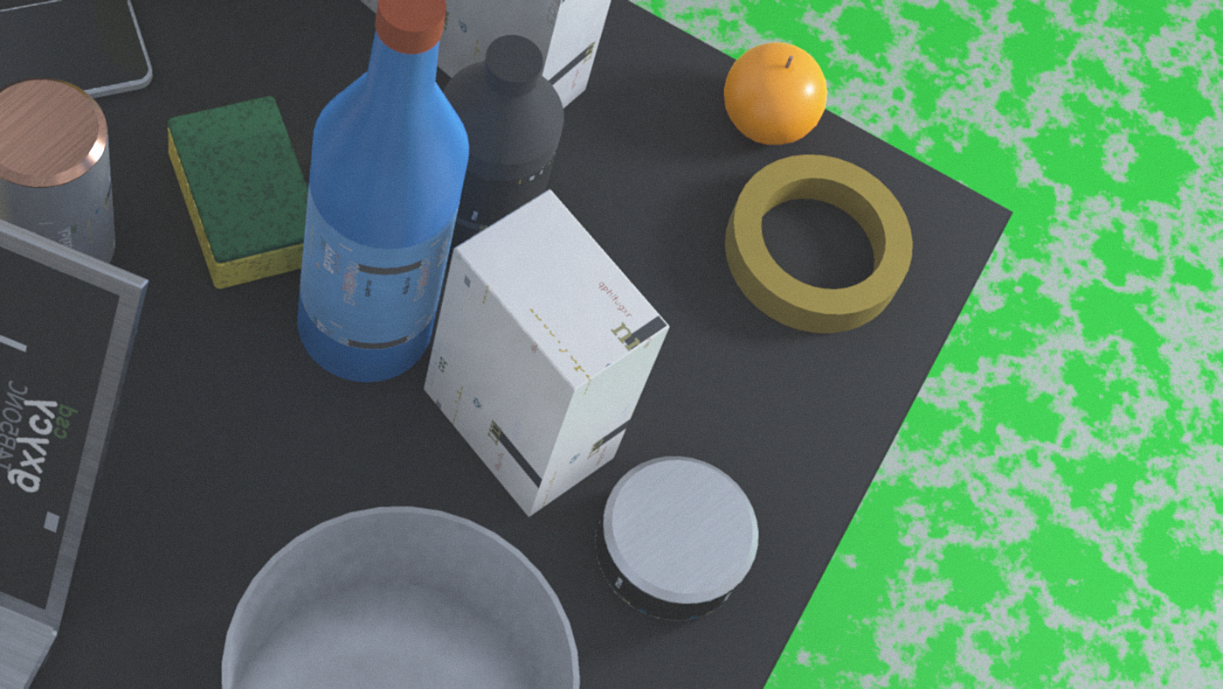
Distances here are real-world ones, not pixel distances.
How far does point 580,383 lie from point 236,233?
0.834ft

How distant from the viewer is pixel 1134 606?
1912mm

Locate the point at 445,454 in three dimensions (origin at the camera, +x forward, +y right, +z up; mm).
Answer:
(1147, -92, -61)

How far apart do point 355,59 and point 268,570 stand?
38.1cm

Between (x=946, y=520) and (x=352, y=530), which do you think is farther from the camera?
(x=946, y=520)

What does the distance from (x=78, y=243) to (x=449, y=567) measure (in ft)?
0.866

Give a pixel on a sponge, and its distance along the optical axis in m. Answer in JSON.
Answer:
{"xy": [241, 189], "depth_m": 1.160}

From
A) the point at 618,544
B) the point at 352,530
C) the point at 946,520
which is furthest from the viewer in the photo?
the point at 946,520

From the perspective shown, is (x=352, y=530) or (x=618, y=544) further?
(x=618, y=544)

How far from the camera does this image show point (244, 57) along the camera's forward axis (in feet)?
4.076

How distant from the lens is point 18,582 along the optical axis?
1042 millimetres

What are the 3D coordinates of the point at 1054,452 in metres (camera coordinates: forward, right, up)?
(1.973, 0.421, -0.102)

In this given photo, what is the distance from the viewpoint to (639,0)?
6.994ft

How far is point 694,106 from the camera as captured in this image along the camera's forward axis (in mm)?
1283

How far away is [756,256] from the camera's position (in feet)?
3.978

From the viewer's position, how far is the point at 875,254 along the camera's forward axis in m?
1.252

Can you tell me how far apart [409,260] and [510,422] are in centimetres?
10.5

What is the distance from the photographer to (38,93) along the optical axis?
3.496 ft
